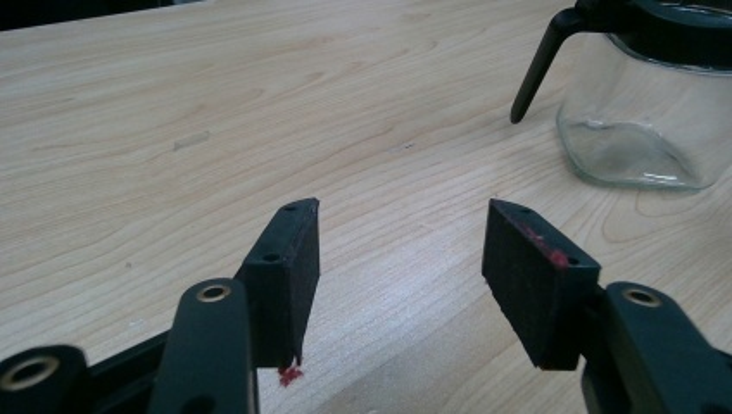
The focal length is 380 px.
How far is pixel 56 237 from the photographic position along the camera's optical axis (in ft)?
0.558

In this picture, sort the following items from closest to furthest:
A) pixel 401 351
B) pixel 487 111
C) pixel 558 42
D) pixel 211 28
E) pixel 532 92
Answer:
pixel 401 351
pixel 558 42
pixel 532 92
pixel 487 111
pixel 211 28

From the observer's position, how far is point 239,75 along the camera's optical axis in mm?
288

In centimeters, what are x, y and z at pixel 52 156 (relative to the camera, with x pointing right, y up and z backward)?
(-18.0, 2.9, -21.3)

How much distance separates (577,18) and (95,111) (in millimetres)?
288

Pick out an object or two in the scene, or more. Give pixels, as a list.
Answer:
- jar (637, 111)

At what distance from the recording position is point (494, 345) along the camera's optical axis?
0.443ft

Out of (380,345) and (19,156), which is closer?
(380,345)

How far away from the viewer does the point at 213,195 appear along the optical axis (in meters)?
0.190

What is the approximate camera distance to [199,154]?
8.47 inches

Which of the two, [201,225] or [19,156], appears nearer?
[201,225]

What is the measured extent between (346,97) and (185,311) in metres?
0.223

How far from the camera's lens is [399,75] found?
0.289 metres

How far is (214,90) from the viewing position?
270 millimetres

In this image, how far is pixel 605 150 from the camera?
219 mm

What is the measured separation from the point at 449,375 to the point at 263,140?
0.165m

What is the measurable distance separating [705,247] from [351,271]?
16.0 centimetres

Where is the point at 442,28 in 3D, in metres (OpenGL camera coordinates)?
(0.074, 0.174, -0.362)
